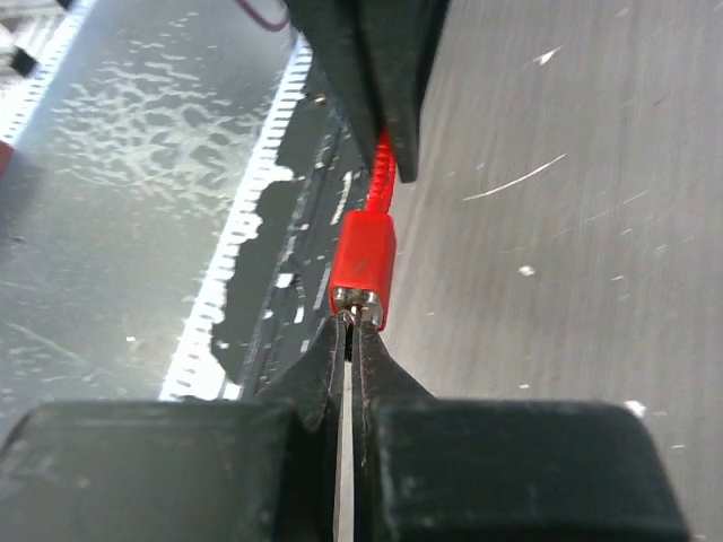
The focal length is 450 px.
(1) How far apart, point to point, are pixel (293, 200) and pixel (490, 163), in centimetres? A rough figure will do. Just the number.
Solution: 17
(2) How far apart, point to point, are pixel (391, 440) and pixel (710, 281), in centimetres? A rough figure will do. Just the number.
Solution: 32
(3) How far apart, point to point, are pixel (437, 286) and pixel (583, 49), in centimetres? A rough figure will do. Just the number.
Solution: 23
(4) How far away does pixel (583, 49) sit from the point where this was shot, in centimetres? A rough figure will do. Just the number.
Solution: 36
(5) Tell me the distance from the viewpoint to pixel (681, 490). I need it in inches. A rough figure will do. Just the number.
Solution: 10
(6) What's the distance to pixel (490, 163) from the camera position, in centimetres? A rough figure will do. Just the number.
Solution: 35
